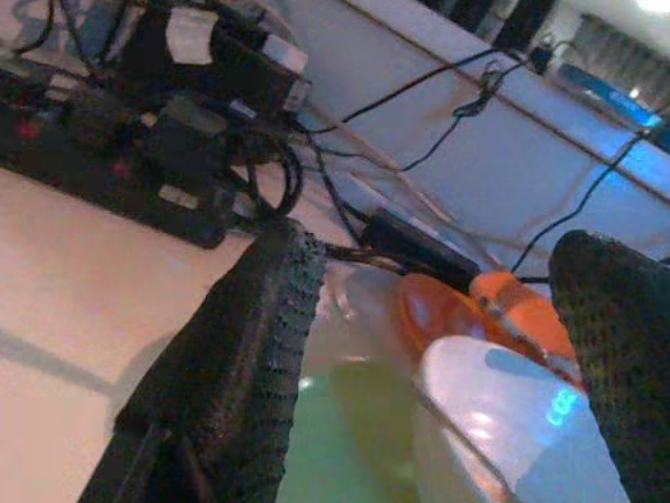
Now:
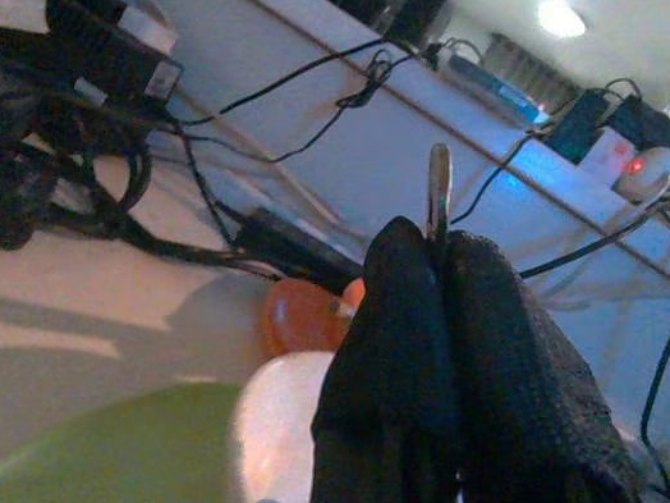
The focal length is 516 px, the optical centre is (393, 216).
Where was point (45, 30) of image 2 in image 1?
[208, 61]
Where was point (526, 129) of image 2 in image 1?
[635, 131]
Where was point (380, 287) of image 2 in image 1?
on the gripper
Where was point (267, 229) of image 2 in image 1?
[388, 228]
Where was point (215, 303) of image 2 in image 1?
[357, 295]
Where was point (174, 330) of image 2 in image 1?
[328, 319]
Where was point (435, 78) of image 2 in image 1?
[543, 84]
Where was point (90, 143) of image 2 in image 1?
[251, 158]
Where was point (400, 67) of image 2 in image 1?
[510, 75]
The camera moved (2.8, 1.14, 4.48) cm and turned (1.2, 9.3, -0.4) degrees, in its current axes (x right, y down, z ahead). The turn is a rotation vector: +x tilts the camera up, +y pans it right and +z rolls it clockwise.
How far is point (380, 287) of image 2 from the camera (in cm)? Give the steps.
Match in image 1: it moves with the camera, so can't triangulate
Estimated depth ≈ 7.4 cm
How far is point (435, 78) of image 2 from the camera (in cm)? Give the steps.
Match in image 1: (543, 84)
Lens distortion: small
Without the rotation = (543, 84) rotated by (-1.2, -9.3, 0.4) degrees = (456, 100)
Shift in y = 100 - 78 = 22 px
Pixels from centre = 100 - 216 = -116 px
Depth = (focal length · move down - pixels from centre · move ahead) / shift = (516 · 1.14 - (-116) · 4.48) / 22 = (588.24 - (-519.68)) / 22 = 1107.92 / 22 = 50.4 cm
